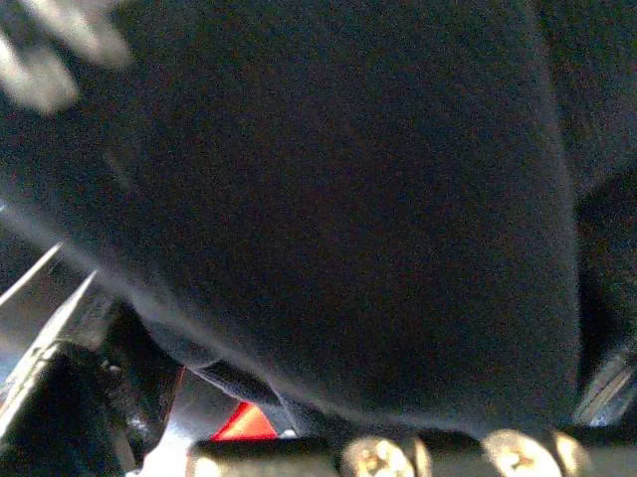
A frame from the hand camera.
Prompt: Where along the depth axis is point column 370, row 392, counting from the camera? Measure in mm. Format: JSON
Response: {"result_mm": 59}

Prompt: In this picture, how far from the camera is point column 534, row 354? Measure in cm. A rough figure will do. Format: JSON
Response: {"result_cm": 6}

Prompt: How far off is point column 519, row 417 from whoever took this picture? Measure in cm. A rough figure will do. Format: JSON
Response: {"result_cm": 6}

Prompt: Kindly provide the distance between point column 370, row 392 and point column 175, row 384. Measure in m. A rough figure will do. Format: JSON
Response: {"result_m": 0.03}

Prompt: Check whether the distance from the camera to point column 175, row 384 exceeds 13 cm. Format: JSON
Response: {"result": false}

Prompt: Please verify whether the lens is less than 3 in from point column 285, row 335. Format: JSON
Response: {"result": true}

